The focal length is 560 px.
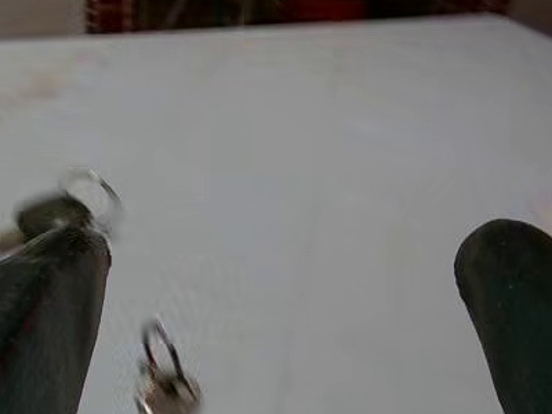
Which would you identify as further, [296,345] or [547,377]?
[296,345]

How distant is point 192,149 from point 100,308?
277mm

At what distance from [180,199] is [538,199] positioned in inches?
9.69

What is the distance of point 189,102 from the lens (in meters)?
0.431

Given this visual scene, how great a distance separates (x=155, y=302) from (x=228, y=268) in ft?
0.145

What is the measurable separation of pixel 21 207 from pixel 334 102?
0.278 meters

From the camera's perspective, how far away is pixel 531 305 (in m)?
0.080

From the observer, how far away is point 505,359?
0.088 m

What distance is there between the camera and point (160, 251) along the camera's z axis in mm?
280

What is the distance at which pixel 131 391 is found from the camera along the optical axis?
0.210 meters

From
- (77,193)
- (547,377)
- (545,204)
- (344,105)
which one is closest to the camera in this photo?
(547,377)

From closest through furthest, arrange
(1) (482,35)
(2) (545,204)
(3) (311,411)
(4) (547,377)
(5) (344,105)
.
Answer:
(4) (547,377) → (3) (311,411) → (2) (545,204) → (5) (344,105) → (1) (482,35)

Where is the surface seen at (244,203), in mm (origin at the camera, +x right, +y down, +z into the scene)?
(-18, -2, 328)

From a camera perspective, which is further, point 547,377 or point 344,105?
point 344,105

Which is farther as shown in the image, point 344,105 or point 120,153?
point 344,105

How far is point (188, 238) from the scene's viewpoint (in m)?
0.293

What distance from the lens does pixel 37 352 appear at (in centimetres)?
6.7

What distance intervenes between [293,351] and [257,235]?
8.1 cm

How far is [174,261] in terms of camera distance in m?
0.276

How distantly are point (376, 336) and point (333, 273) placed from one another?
0.043 meters

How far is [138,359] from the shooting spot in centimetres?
22.3

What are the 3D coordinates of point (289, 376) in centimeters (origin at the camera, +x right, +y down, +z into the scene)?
(0.5, 7.0, 23.0)

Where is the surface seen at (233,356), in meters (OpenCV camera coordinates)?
(-0.018, 0.063, 0.233)
